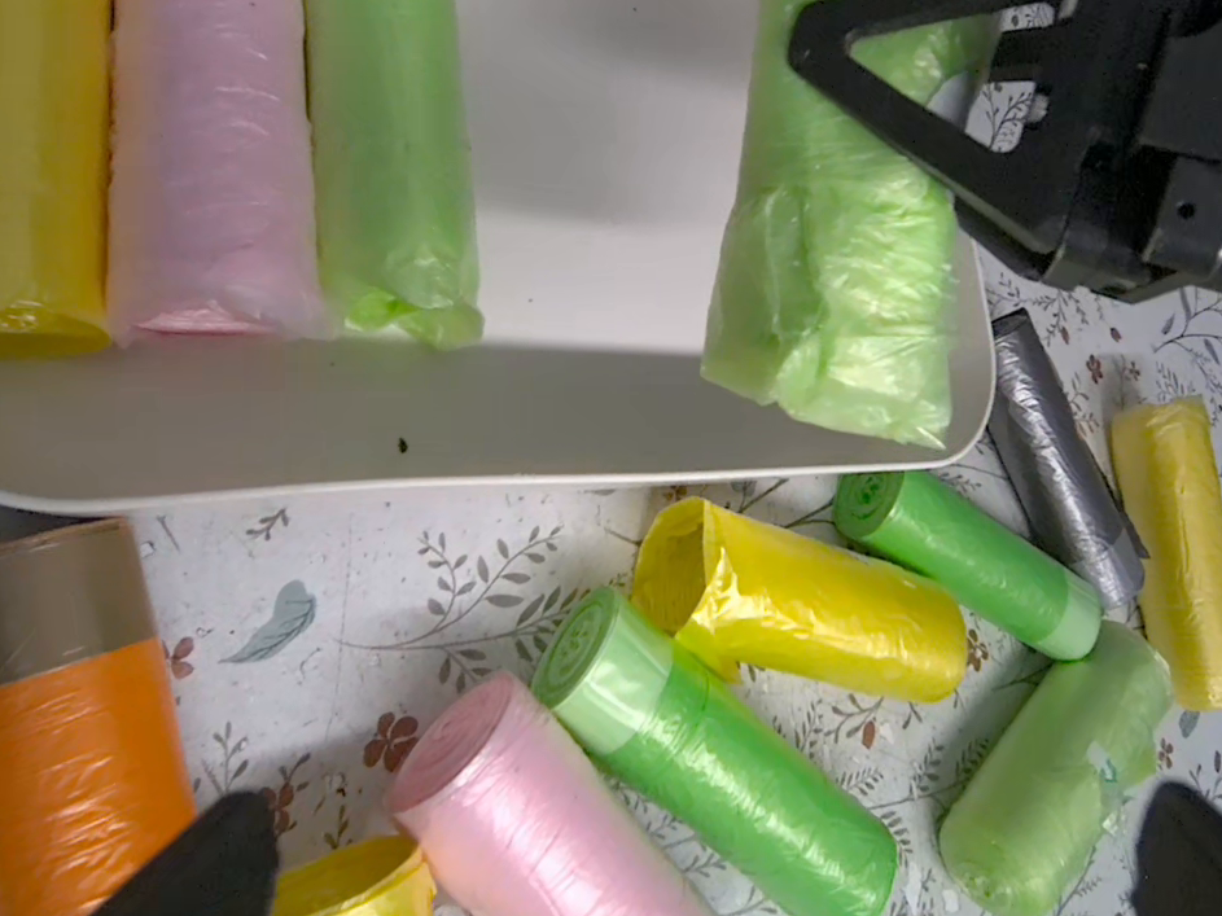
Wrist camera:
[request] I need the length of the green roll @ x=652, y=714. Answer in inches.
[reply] ~5.8 inches.
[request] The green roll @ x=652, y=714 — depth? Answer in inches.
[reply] ~11.0 inches.
